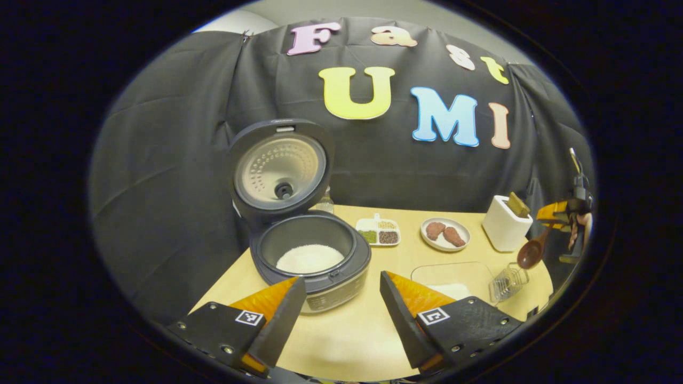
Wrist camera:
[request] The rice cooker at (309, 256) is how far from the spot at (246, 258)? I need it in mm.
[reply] Approx. 242 millimetres.
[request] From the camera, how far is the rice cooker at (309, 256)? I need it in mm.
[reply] Approx. 429 millimetres.
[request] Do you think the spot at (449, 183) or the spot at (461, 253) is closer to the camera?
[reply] The spot at (461, 253).
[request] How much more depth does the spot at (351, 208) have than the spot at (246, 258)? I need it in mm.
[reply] Approx. 374 millimetres.
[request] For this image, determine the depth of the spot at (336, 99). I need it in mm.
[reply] Approx. 650 millimetres.
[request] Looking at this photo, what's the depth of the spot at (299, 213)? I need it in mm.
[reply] Approx. 454 millimetres.
